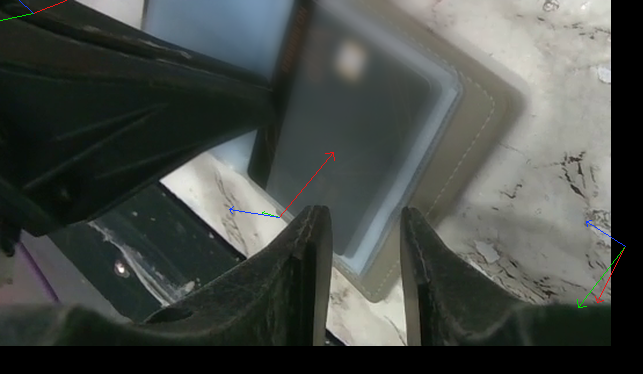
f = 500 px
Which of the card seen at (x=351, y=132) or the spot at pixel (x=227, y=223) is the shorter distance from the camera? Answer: From the camera's viewpoint, the closer of the card seen at (x=351, y=132) and the spot at pixel (x=227, y=223) is the card seen at (x=351, y=132).
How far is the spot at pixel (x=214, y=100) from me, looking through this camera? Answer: As far as I can tell, the spot at pixel (x=214, y=100) is 17.1 centimeters from the camera.
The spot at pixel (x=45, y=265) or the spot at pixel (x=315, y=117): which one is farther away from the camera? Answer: Of the spot at pixel (x=45, y=265) and the spot at pixel (x=315, y=117), the one with the larger depth is the spot at pixel (x=45, y=265).
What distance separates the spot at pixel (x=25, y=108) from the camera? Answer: The picture puts the spot at pixel (x=25, y=108) at a depth of 15.6 centimeters.
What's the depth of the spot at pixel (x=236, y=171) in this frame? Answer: The scene depth at the spot at pixel (x=236, y=171) is 23.5 centimeters.
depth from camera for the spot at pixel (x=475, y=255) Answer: Looking through the camera, the spot at pixel (x=475, y=255) is about 16.2 centimeters away.
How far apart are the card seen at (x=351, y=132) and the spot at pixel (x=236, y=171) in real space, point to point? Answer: The distance of the card seen at (x=351, y=132) from the spot at pixel (x=236, y=171) is about 7.9 centimeters.
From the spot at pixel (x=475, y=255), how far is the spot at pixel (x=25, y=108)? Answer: The distance separating the spot at pixel (x=475, y=255) and the spot at pixel (x=25, y=108) is roughly 14.3 centimeters.
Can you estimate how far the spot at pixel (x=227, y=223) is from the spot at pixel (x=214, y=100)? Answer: In the real scene, the spot at pixel (x=214, y=100) and the spot at pixel (x=227, y=223) are separated by 9.5 centimeters, point to point.
